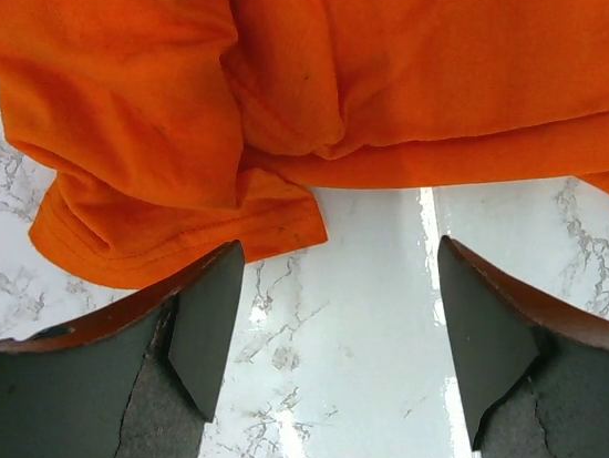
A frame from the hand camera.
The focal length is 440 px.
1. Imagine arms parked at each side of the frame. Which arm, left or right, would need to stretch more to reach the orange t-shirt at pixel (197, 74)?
right
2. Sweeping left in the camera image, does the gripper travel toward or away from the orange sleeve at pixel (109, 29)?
toward
